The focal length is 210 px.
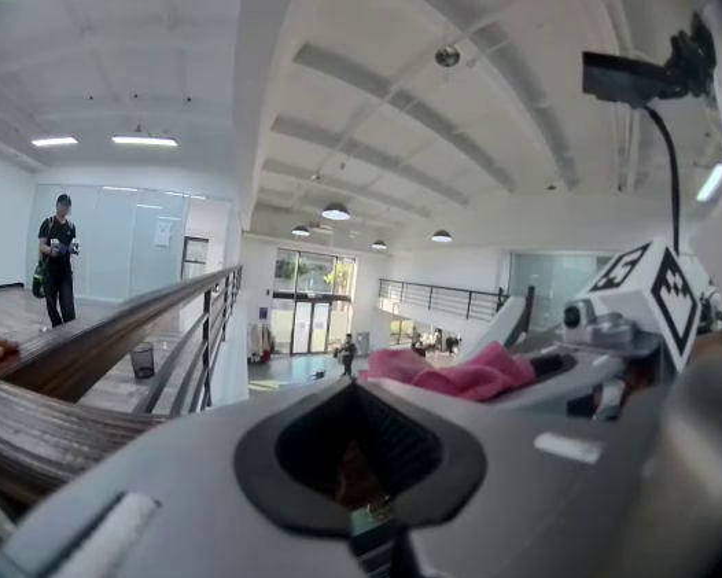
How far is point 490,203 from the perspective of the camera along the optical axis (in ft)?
16.57

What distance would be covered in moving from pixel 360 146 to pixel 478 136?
223.4 cm

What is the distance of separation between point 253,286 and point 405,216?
19.355 ft

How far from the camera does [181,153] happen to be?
2772 mm

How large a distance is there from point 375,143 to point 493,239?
398.0cm

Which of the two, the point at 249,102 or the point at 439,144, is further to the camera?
the point at 439,144

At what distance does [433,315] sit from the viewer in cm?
650.8

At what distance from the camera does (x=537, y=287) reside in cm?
528.7

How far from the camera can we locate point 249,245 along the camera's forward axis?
6350 mm

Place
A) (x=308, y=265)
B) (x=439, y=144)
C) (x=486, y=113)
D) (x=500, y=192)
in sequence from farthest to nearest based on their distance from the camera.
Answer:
1. (x=308, y=265)
2. (x=500, y=192)
3. (x=439, y=144)
4. (x=486, y=113)

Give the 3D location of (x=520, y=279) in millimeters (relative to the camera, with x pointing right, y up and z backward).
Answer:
(5080, 235, -5695)

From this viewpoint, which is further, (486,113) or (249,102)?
(486,113)

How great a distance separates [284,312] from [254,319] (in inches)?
43.82

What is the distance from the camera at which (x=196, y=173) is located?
3069mm

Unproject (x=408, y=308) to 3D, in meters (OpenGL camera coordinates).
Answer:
(1.692, -0.691, -7.283)

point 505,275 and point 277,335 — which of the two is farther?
point 277,335

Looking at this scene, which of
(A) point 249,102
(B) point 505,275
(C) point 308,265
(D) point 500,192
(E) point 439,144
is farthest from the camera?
(C) point 308,265

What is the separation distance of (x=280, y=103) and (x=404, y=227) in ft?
19.20

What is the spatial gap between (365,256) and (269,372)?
17.322 ft

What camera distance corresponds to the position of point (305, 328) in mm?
7591

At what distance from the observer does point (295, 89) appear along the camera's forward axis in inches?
84.14

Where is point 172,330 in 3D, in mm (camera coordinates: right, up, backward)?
(-2719, -650, -2307)

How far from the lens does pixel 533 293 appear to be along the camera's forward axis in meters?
4.07
